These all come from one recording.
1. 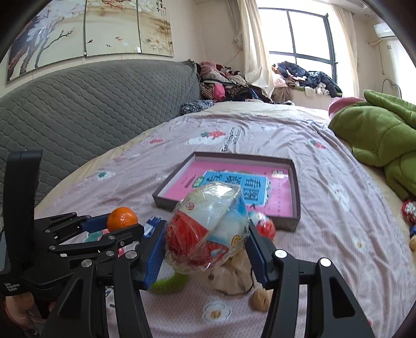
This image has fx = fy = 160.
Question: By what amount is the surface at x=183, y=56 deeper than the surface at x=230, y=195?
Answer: Approx. 151.5 centimeters

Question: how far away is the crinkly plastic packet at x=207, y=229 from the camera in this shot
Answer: Approx. 8.4 centimeters

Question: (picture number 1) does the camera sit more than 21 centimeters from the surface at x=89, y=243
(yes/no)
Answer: No

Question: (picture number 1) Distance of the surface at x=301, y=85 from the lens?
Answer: Approx. 199.8 centimeters

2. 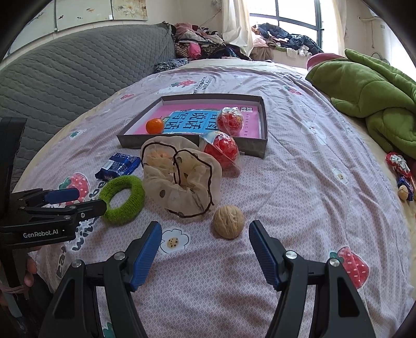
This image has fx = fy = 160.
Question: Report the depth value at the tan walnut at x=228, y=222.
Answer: Approx. 15.1 centimeters

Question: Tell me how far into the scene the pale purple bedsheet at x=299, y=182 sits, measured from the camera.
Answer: Approx. 20.3 centimeters

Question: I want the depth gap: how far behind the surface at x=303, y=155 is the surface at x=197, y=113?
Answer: Approx. 14.1 centimeters

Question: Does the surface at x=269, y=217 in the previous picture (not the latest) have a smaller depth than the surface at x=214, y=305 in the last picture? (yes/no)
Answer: No

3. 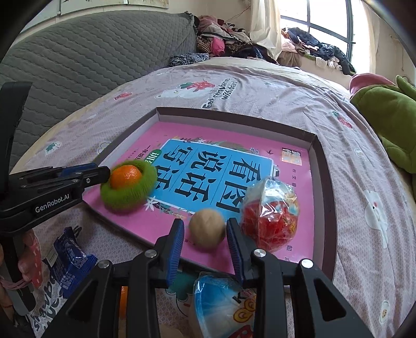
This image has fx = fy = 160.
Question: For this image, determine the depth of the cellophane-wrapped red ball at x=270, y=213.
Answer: Approx. 10.2 centimeters

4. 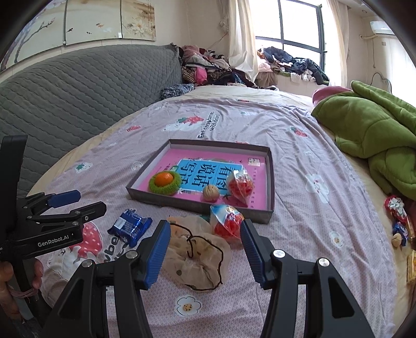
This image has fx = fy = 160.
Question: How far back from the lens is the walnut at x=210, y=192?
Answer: Approx. 29.5 centimeters

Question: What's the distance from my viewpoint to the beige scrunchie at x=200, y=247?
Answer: Approx. 19.5 centimeters

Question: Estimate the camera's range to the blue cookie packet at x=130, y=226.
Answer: Approx. 24.7 centimeters

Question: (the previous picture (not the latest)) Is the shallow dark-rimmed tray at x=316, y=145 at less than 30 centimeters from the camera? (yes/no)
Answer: Yes

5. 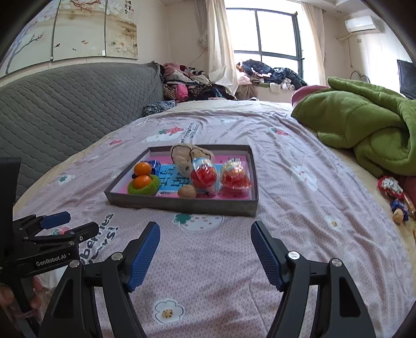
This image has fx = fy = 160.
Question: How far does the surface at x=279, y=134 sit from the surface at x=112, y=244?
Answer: Approx. 60.2 centimeters

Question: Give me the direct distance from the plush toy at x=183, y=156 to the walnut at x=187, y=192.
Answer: Approx. 11.0 centimeters

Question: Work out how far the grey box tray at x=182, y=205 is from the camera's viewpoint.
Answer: Approx. 25.8 centimeters

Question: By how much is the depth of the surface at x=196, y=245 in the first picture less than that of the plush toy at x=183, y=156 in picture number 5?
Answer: 27.1 centimeters

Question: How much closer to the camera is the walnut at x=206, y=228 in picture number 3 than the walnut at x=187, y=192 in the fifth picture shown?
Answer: 15.1 centimeters

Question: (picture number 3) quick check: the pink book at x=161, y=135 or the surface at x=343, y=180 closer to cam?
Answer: The surface at x=343, y=180

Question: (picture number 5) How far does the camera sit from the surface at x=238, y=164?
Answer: Approx. 28.7 centimeters

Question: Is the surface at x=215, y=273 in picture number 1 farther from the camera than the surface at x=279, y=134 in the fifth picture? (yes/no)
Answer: No

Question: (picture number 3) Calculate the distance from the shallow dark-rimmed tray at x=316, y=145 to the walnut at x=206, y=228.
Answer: Approx. 20.6 centimeters

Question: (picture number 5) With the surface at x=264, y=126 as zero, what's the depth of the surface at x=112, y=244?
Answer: Approx. -41.0 centimeters

